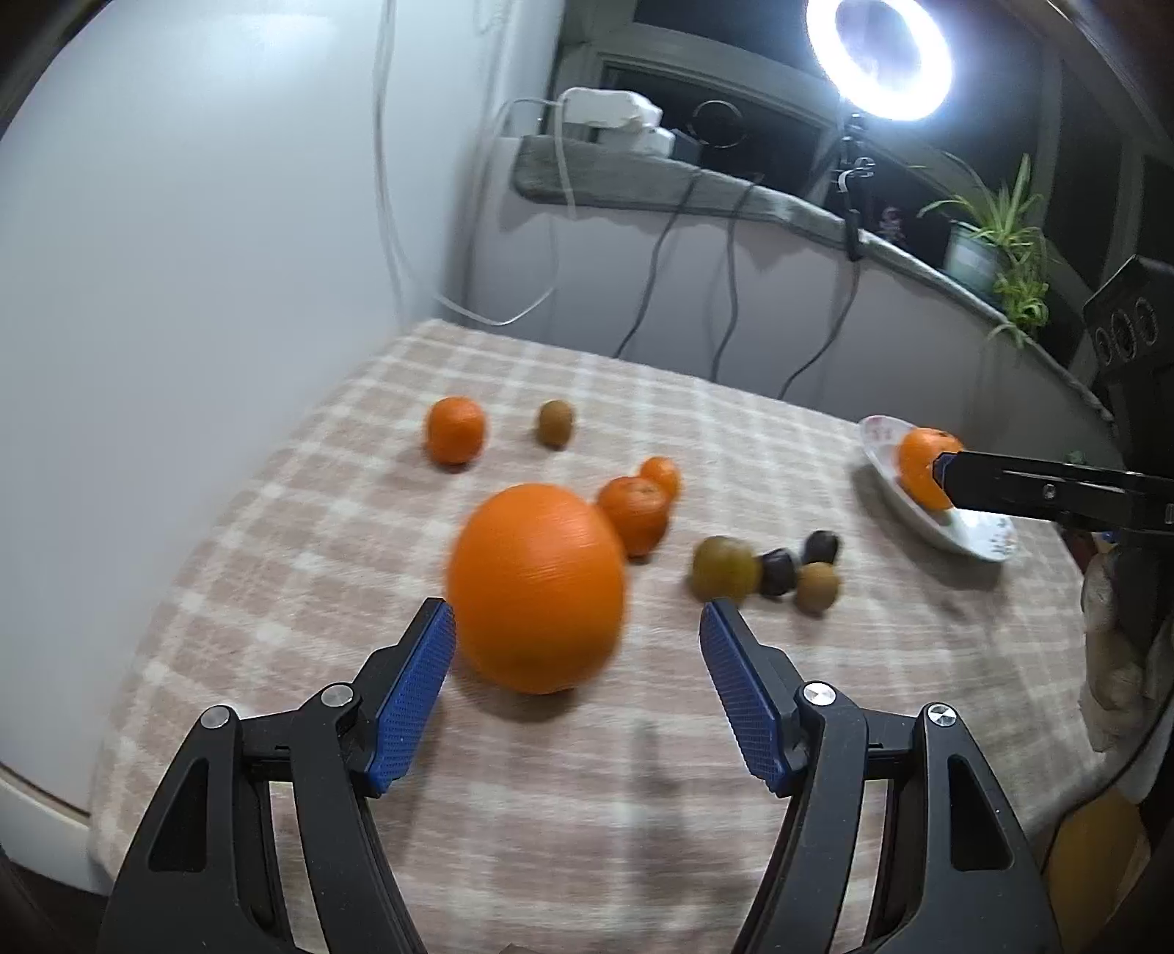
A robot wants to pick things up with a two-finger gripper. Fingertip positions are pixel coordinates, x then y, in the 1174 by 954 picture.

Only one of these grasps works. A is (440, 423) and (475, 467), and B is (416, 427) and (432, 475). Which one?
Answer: A

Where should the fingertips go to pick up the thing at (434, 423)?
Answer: [[398, 466], [506, 423]]

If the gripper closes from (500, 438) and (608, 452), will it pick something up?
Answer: No

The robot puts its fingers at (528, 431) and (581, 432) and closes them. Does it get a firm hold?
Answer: Yes

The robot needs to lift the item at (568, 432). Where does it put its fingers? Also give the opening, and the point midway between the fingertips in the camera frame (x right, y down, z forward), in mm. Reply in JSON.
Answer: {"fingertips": [[520, 425], [590, 437]], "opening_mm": 44, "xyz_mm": [-14, -35, 274]}

